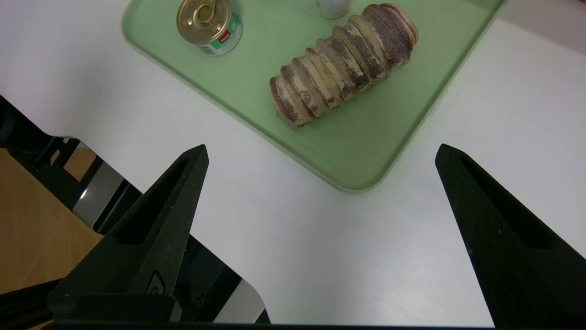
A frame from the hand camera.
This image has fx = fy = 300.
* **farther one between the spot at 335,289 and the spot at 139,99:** spot at 139,99
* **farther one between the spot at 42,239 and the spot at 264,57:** spot at 42,239
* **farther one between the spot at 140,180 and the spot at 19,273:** spot at 19,273
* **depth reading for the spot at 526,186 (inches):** 11
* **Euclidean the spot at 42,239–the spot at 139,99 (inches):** 57
